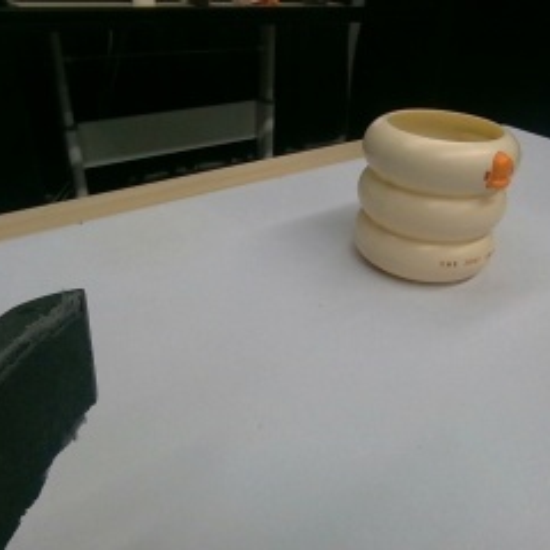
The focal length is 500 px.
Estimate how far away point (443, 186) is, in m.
0.305
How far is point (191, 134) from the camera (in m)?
1.810
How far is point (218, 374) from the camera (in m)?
0.265
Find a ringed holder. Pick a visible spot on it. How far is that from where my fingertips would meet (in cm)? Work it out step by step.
Where the fingertips would meet: pixel (333, 308), depth ≈ 11.4 cm
Ringed holder: pixel (436, 195), depth ≈ 31.0 cm
Ahead = object depth − fingertip depth = 31.0 − 11.4 = 19.6 cm
Right of the fingertips ≈ 8.1 cm
Down from the fingertips ≈ -5.7 cm
Distance = √(ahead² + right² + down²) = √(19.6² + 8.1² + (-5.7)²) = 22.0 cm
